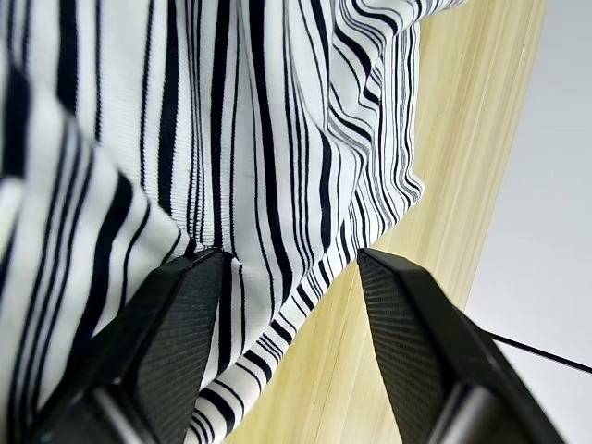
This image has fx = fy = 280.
<question>Of the spot at pixel x=182, y=294 and the spot at pixel x=231, y=415, which has the smaller depth?</question>
<answer>spot at pixel x=182, y=294</answer>
<question>Where along the depth axis is the spot at pixel x=212, y=329, counting from the camera (cm)?</question>
<answer>9.2</answer>
<question>What's the range from the camera to the spot at pixel x=236, y=284 (cm)?</question>
<answer>9.6</answer>
<question>Can you tell how far the spot at pixel x=387, y=368 is from the camera (cm)?</question>
<answer>8.0</answer>
<question>Along the viewing direction, how far away is the spot at pixel x=524, y=286 (cm)?</question>
<answer>85.6</answer>
